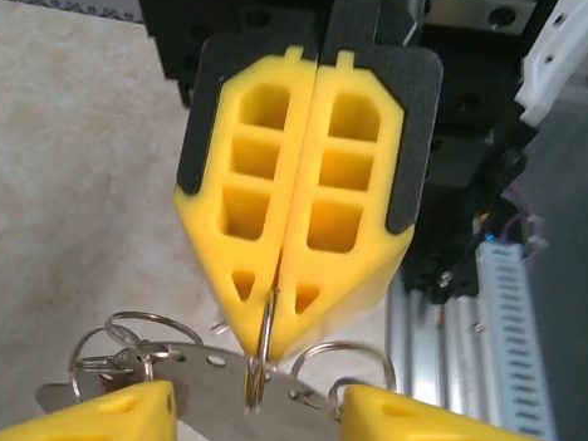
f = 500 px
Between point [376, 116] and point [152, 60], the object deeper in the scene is point [152, 60].
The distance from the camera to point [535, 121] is 404 mm.
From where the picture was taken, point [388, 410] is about 81 mm away.
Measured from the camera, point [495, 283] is 477 mm away.
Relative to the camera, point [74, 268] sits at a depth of 420 mm.
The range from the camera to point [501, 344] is 436 mm.
